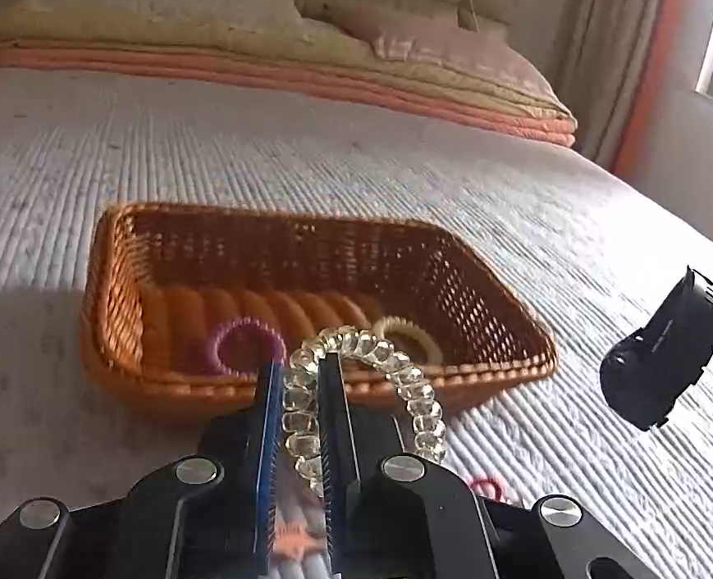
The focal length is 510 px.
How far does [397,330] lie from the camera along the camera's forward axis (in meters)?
0.36

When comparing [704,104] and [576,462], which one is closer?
[576,462]

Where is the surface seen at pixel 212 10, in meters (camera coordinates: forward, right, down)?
(1.031, -0.332, -0.660)

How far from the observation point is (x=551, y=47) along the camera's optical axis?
2.13 m

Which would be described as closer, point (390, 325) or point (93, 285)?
point (93, 285)

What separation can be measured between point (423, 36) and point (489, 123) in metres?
0.32

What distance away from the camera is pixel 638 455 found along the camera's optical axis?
340 millimetres

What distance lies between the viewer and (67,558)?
62 millimetres

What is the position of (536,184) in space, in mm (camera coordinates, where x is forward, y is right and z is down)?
(980, 373, -207)

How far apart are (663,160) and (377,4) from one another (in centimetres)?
131.3

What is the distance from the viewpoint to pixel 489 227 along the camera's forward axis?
668 millimetres

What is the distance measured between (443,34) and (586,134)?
3.384 feet

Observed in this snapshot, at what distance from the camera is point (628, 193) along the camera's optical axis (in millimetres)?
1204

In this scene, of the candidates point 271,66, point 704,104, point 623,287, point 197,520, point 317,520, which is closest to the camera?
point 197,520

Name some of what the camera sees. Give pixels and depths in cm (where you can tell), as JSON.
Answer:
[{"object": "nearby wicker basket", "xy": [172, 231], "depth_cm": 34.7}, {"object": "bracelet", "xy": [369, 371]}]

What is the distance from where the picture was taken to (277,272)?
15.26 inches

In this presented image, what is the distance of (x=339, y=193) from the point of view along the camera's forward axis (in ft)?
2.05

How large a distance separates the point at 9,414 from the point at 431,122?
3.955ft
